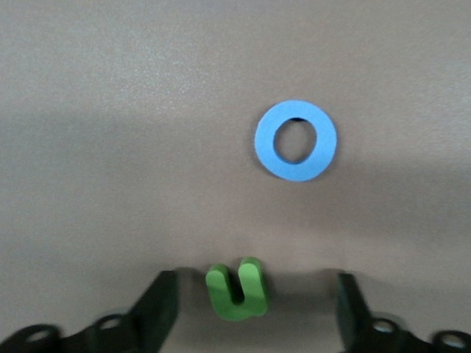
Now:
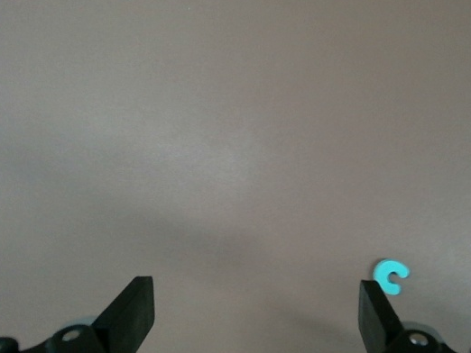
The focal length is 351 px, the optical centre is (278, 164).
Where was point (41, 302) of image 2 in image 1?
out of view
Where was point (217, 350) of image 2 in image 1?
[208, 39]
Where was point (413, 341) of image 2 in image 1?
on the gripper
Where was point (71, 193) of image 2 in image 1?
out of view
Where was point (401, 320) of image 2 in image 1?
on the gripper
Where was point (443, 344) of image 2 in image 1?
on the gripper
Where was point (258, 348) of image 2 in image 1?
[280, 11]
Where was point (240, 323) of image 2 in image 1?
out of view
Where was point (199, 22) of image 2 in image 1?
out of view
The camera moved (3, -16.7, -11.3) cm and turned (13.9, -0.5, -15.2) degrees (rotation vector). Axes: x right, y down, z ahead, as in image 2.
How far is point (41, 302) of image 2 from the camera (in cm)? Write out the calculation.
Same point in image 1: out of view, so can't triangulate
Depth by eye ≈ 28.0 cm
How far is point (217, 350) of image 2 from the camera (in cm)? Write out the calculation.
Same point in image 1: (208, 39)
Lens distortion: small
Without the rotation = (208, 39) rotated by (-13.9, 0.5, 15.2) degrees = (237, 116)
Shift in y = 116 - 350 = -234 px
Pixels from centre = 116 - 164 = -48 px
Depth = (focal length * move down - pixels from centre * move ahead) / shift = (351 * (-16.7) - (-48) * (-11.3)) / (-234) = (-5861.7 - 542.4) / (-234) = -6404.1 / (-234) = 27.4 cm
